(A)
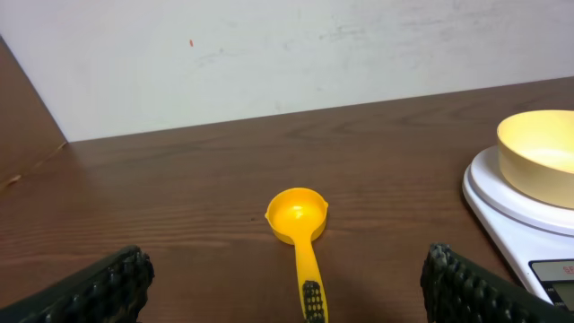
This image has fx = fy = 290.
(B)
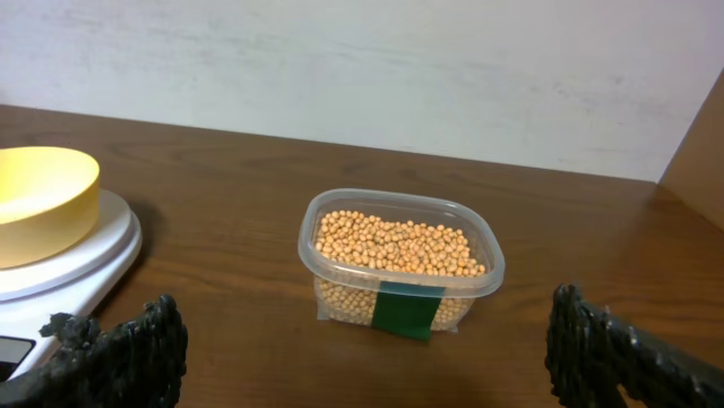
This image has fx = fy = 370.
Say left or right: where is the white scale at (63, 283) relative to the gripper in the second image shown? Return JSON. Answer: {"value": "left"}
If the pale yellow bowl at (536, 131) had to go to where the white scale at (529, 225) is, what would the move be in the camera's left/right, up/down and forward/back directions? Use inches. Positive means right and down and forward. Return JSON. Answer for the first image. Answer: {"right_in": -2.0, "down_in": 3.5, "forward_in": -2.0}
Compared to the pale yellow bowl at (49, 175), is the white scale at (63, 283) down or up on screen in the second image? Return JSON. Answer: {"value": "down"}
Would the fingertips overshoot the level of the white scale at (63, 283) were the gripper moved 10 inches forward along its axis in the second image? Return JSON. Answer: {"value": true}
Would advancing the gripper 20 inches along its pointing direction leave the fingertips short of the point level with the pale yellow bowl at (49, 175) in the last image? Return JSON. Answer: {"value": false}
